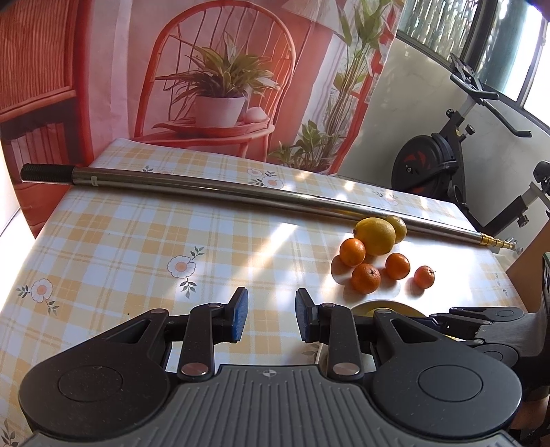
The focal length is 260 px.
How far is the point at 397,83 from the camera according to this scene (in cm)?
119.3

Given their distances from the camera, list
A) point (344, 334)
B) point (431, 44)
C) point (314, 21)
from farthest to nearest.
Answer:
point (431, 44) → point (314, 21) → point (344, 334)

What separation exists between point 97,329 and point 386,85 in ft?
5.327

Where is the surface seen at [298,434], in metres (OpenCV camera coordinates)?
(0.005, 0.039, 0.038)

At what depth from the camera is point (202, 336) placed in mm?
78

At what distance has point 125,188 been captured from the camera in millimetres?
328

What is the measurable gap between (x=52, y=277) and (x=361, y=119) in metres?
1.166

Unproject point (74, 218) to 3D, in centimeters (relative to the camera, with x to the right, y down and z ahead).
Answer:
(-26.1, -1.9, 27.0)

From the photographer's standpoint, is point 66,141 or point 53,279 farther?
point 66,141

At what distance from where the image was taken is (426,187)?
1178mm

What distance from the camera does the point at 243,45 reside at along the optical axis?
490mm

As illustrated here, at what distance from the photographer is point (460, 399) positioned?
37 millimetres

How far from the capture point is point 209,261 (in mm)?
286

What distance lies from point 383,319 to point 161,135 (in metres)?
0.607

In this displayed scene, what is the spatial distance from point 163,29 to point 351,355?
0.575m

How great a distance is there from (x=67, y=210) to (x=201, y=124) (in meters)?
0.407

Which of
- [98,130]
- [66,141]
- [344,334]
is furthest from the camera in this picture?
[98,130]

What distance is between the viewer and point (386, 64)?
111.7 centimetres

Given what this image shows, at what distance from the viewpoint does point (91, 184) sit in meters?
0.315

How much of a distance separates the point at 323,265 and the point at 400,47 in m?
1.478

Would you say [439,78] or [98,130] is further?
[439,78]

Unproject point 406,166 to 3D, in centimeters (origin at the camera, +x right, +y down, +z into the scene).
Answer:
(80.3, -39.0, 133.4)

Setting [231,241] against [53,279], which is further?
[231,241]
